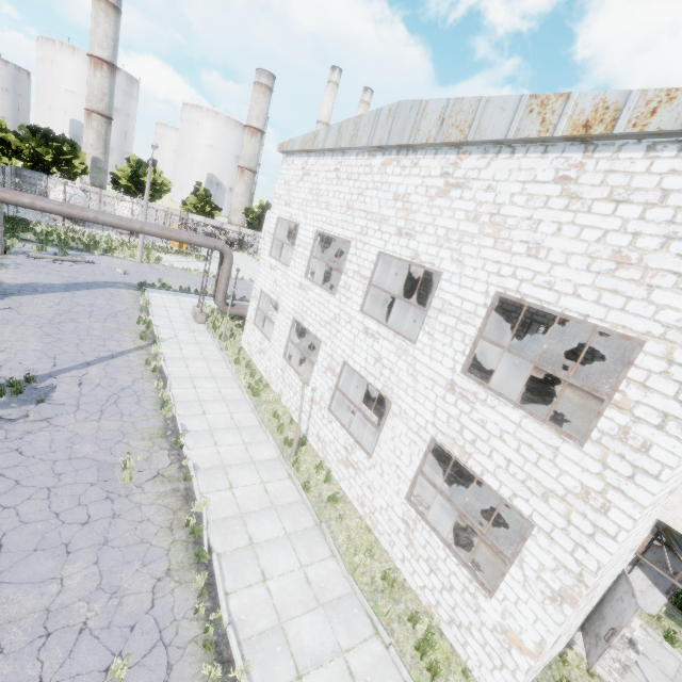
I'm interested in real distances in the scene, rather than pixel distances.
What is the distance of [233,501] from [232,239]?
5918 cm

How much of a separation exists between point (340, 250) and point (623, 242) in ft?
56.1

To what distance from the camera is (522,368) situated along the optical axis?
15.0 metres

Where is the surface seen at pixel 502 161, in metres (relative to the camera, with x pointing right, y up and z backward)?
(3.72, 4.13, -7.85)

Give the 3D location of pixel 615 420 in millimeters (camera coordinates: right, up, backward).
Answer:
(4687, -1356, -5824)

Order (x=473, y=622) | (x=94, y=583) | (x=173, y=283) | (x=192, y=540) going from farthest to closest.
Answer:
(x=173, y=283) → (x=192, y=540) → (x=473, y=622) → (x=94, y=583)

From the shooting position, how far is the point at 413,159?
10156mm

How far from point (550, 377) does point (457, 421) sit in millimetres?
9133

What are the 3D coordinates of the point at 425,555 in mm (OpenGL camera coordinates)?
(2184, -5534, -8789)

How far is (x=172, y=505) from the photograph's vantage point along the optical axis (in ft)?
30.3

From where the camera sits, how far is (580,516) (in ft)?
20.1

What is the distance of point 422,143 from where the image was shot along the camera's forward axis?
9523 mm

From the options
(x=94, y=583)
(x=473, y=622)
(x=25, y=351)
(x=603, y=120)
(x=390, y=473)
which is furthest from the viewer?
(x=25, y=351)

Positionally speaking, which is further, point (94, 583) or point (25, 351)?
point (25, 351)

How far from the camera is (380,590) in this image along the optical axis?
874cm

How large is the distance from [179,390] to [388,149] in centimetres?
1228

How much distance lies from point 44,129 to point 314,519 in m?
60.3

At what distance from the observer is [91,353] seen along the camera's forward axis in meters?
15.1

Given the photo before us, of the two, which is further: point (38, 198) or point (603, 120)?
point (38, 198)

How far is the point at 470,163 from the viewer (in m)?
8.55

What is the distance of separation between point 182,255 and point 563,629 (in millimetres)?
43699

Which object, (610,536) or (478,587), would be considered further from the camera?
(478,587)

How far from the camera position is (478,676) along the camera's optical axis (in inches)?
293
